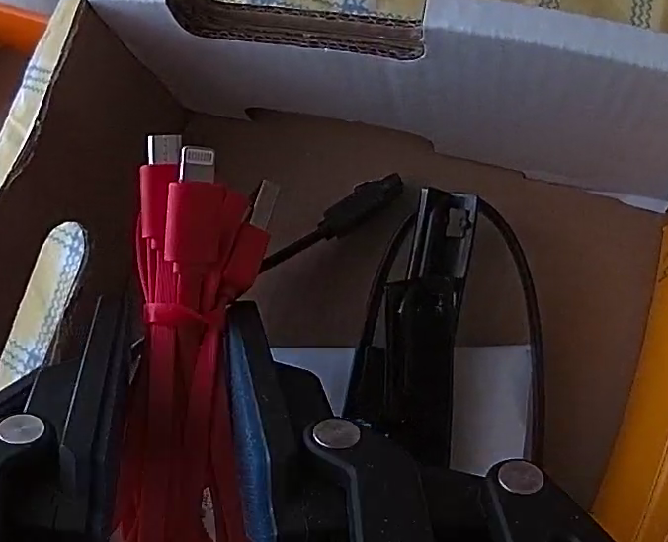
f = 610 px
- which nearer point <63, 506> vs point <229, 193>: point <63, 506>
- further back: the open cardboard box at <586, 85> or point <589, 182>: point <589, 182>
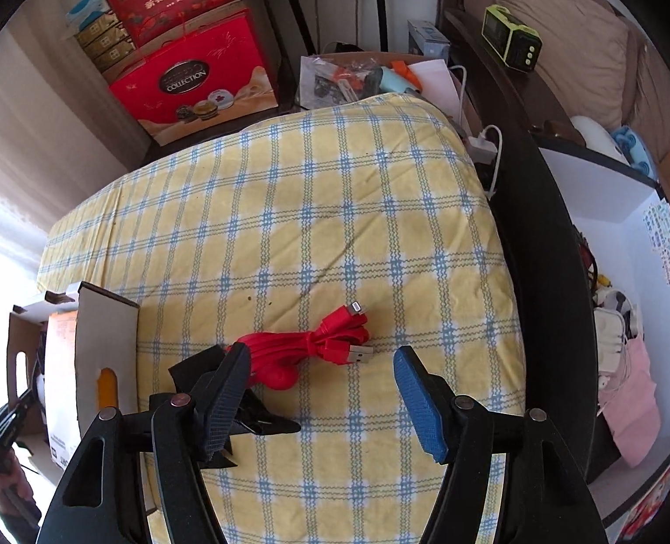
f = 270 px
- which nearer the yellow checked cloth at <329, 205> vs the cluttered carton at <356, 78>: the yellow checked cloth
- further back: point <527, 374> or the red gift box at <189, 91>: the red gift box at <189, 91>
